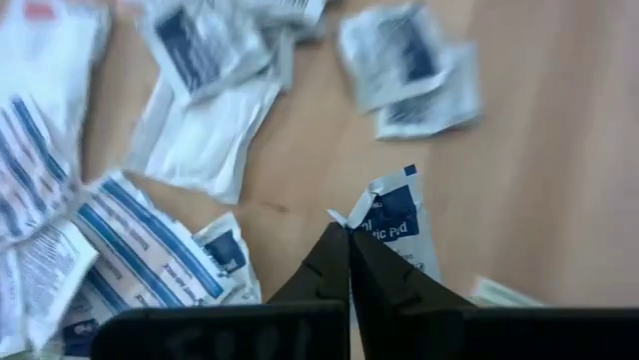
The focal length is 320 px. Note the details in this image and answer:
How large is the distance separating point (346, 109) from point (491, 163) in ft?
0.25

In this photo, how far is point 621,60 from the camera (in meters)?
0.16

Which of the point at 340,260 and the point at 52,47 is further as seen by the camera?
the point at 52,47

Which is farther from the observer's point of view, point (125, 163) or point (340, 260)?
point (125, 163)

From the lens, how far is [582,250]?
15.4 centimetres

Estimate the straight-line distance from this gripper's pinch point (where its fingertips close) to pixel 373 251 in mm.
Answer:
25

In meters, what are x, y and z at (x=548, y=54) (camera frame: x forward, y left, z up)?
(0.164, -0.116, 0.066)

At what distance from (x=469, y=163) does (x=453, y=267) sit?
0.168 ft

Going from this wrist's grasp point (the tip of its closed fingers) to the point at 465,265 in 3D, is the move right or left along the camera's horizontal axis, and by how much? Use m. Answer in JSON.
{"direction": "right", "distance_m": 0.058}

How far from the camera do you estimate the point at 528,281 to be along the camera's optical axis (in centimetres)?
15.4

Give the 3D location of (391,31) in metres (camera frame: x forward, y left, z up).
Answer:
(0.161, -0.035, 0.076)

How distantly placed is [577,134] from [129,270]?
0.748ft

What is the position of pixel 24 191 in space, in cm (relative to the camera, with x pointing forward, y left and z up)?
(15.5, 14.4, -0.4)

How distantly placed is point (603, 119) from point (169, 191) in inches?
8.63

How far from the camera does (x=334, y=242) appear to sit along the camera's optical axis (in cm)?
9.1

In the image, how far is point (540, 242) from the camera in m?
0.15

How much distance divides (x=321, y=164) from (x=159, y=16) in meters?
0.11

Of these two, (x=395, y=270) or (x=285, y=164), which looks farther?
(x=285, y=164)

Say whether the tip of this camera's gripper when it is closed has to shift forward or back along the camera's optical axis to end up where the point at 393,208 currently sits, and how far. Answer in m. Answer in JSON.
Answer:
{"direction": "forward", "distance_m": 0.020}

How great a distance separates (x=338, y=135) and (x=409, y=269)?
9.7 cm

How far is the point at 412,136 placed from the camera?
6.23 inches

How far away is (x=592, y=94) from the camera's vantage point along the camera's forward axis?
0.16 m

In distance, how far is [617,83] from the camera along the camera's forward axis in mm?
162

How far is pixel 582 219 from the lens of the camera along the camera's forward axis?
15.5 cm

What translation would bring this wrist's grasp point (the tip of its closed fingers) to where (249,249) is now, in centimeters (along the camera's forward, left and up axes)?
(4.5, 4.5, -1.3)
